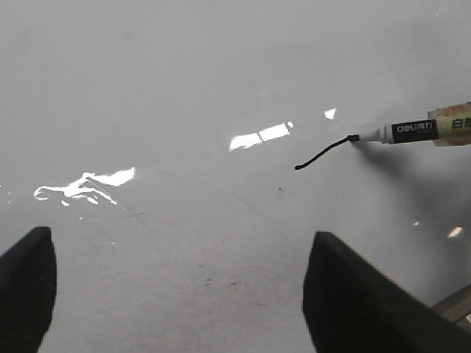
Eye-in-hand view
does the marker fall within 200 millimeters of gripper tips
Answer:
no
